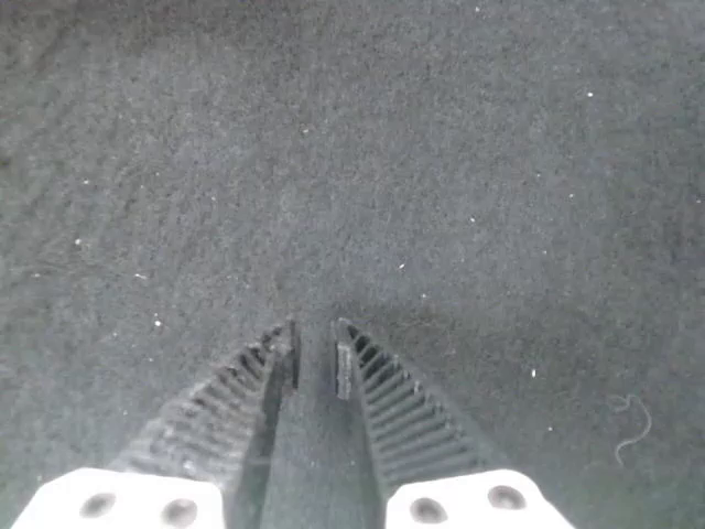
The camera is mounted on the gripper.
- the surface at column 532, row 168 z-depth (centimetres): 13.9
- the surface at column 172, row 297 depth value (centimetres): 13.7
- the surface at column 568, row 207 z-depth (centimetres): 13.8
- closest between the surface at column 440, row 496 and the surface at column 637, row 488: surface at column 440, row 496
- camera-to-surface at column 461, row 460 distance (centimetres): 8.4
